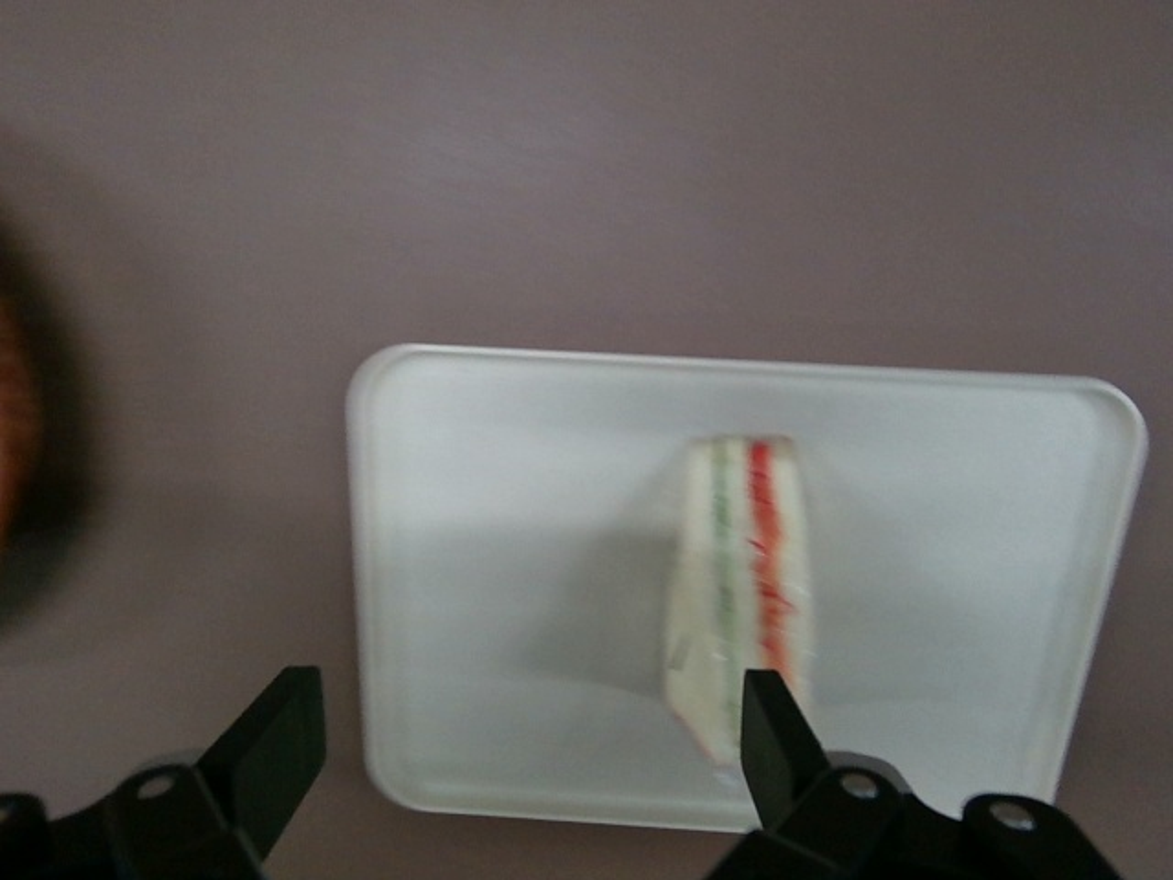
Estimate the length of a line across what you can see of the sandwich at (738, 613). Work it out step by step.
Actual span ≈ 14.6 cm
Edge pixels: (738, 437), (738, 763)
Span in pixels = 763 - 437 = 326 px
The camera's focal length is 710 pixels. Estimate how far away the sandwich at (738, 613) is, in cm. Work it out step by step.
Distance = focal length * actual span / span in pixels = 710 * 14.6 / 326 = 31.8 cm
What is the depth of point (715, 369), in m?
0.340
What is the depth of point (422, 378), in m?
0.347
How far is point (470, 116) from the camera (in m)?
0.317
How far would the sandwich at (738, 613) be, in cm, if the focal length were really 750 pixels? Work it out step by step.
Distance = focal length * actual span / span in pixels = 750 * 14.6 / 326 = 33.6 cm
